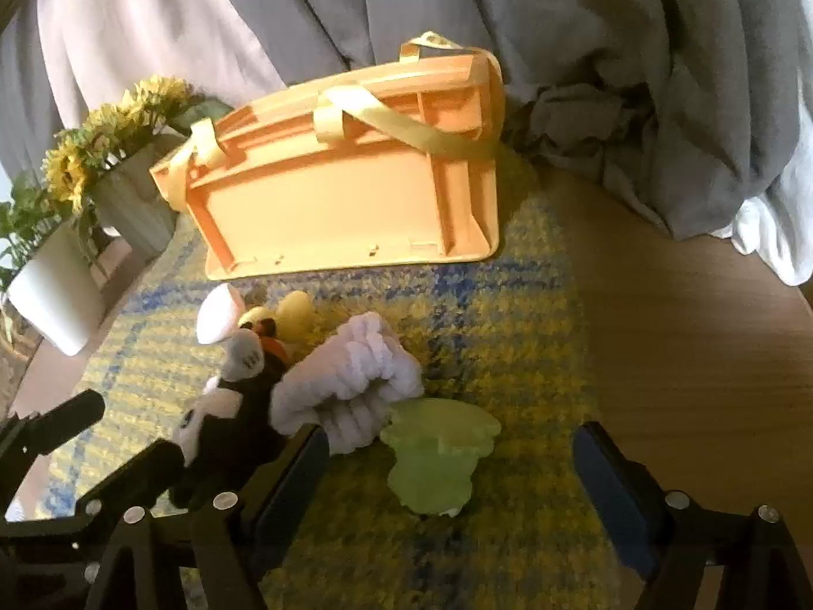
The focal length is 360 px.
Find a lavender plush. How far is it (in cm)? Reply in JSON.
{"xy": [357, 386], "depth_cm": 17.0}
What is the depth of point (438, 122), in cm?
19.0
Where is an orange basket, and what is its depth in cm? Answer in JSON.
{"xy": [352, 200], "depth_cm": 24.7}
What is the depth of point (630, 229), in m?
0.30
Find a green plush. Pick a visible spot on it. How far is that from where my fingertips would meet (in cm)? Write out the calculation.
Where the fingertips would meet: at (453, 424), depth ≈ 12.9 cm
Green plush: at (439, 456), depth ≈ 15.0 cm
Forward = object depth - fingertip depth = 15.0 - 12.9 = 2.1 cm
Right of the fingertips ≈ -0.6 cm
Down from the fingertips ≈ 2.0 cm
Total distance = √(forward² + right² + down²) = √(2.1² + (-0.6)² + 2.0²) = 3.0 cm
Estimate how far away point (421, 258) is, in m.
0.27
